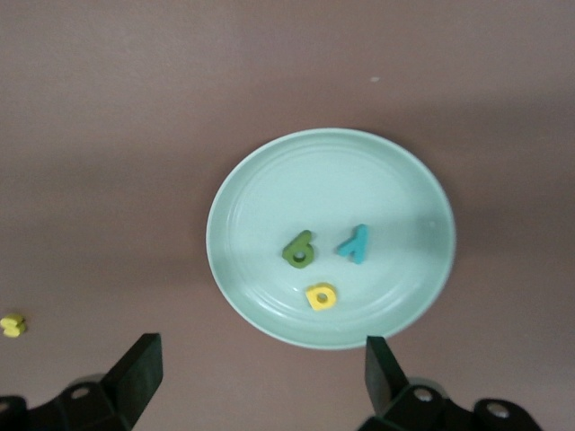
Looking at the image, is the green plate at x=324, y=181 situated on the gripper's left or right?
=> right
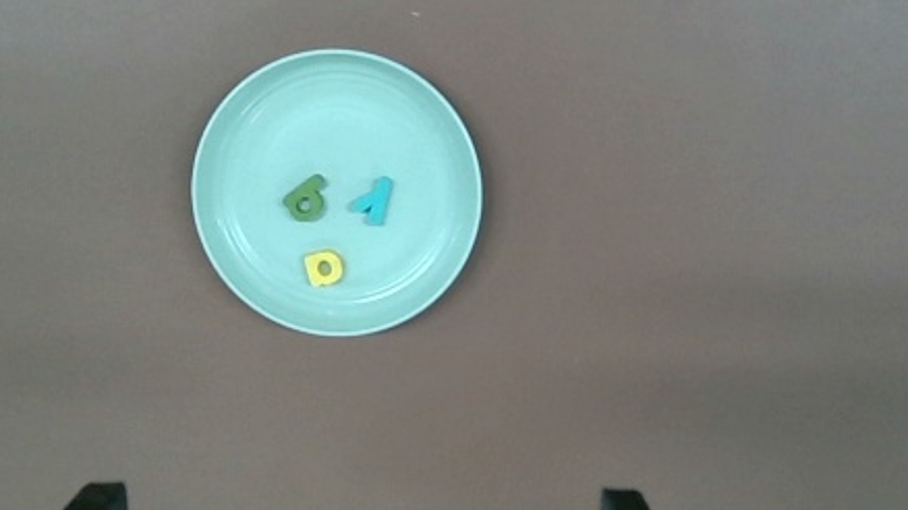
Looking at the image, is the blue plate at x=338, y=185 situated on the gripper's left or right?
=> left
